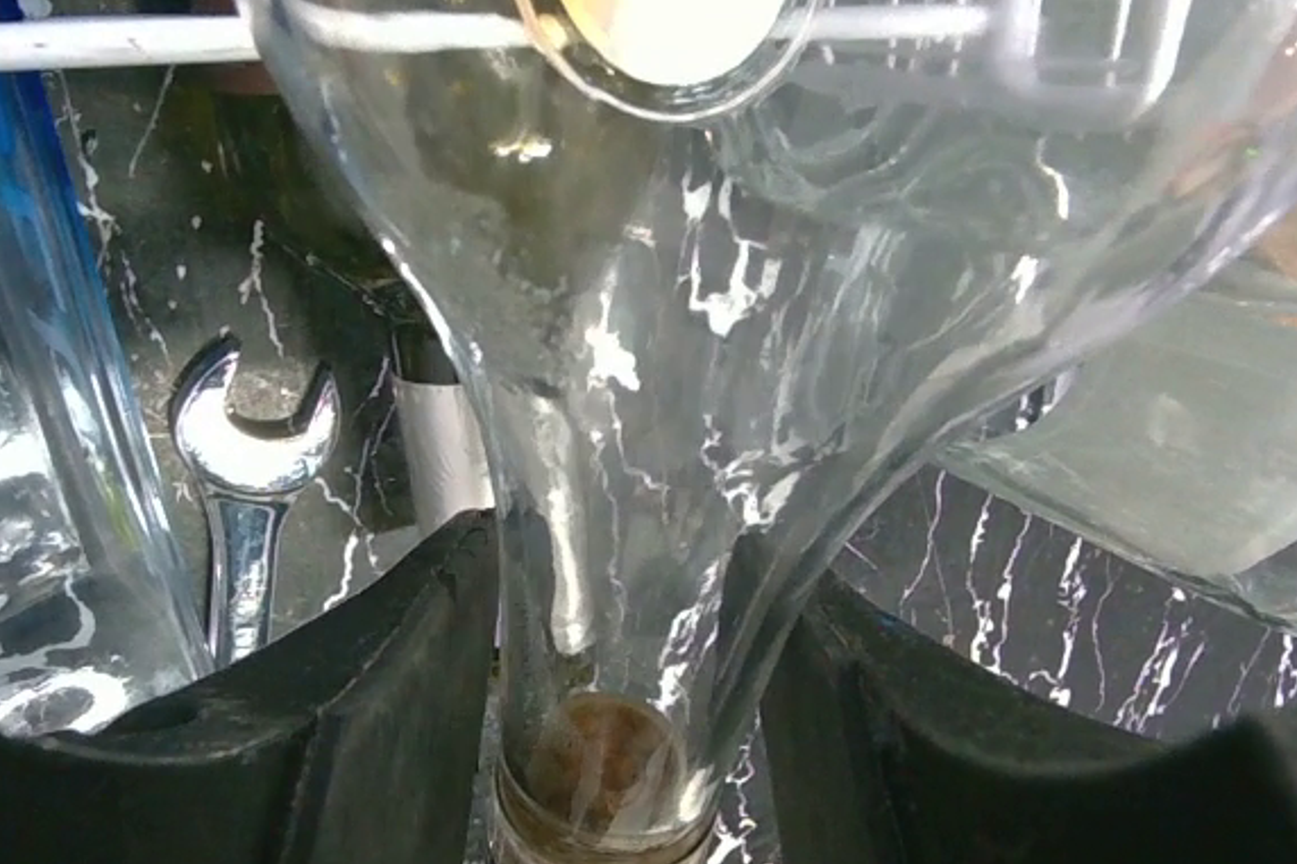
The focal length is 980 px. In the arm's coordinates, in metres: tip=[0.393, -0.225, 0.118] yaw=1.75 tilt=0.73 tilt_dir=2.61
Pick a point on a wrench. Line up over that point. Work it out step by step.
Wrench: pixel (252, 459)
Spot straight below the gripper: (407, 369)
Error right in the picture ~ -0.037 m
Error up in the picture ~ -0.015 m
Picture right, in the arm's axes = (cos(yaw), sin(yaw)) = (cos(1.75), sin(1.75)) = (-0.178, 0.984)
Picture up, in the arm's axes = (-sin(yaw), cos(yaw)) = (-0.984, -0.178)
Move = error right * picture right + error up * picture up = -0.037 * (-0.178, 0.984) + (-0.015) * (-0.984, -0.178) = (0.021, -0.034) m
New position = tip + move = (0.393, -0.225) + (0.021, -0.034) = (0.414, -0.259) m
Distance to move = sqrt(0.021**2 + (-0.034)**2) = 0.040 m
Lined up to begin with (within 0.02 m)? 0.040 >= 0.02, so no
